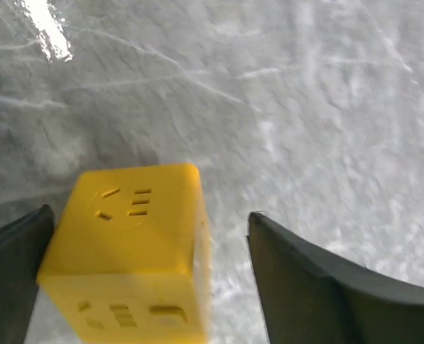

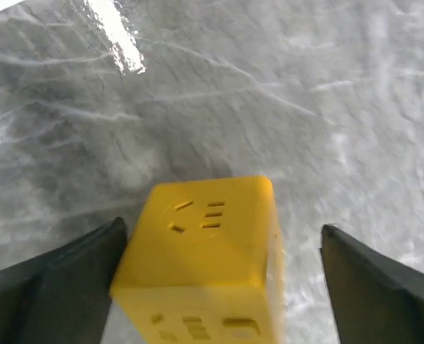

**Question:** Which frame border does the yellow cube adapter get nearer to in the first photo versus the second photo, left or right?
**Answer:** Left

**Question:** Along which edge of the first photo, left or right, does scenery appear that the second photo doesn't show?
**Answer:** Right

